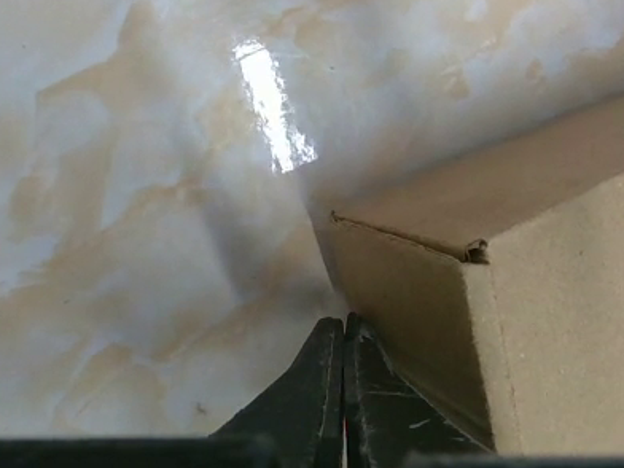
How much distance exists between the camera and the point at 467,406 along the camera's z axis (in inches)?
4.70

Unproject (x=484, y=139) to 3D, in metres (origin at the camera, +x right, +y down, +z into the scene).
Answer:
(0.048, -0.026, 0.171)

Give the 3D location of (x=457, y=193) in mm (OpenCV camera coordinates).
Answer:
(32, -9, 137)

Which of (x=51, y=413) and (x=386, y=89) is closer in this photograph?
(x=51, y=413)

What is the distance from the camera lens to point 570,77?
0.595ft

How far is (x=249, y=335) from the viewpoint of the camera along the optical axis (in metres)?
0.149

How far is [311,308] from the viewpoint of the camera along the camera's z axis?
156 mm

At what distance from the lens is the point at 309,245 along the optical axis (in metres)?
0.153

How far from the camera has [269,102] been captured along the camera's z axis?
14.3 cm

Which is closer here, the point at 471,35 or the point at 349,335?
the point at 349,335

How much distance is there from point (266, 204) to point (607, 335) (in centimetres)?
7.9

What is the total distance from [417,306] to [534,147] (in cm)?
6.2

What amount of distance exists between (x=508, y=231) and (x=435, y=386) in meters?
0.039

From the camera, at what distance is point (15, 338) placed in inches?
5.01

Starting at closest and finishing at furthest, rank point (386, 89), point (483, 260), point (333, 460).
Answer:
point (333, 460)
point (483, 260)
point (386, 89)

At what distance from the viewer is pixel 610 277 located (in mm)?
121

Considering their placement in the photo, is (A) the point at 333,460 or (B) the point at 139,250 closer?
(A) the point at 333,460

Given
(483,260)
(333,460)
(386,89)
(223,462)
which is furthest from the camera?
(386,89)

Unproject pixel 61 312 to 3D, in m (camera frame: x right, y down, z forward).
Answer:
(-0.052, 0.016, 0.130)

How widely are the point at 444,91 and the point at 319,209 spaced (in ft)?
0.153

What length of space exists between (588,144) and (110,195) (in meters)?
0.110

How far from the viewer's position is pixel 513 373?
11.3cm

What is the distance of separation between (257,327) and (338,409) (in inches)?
2.38
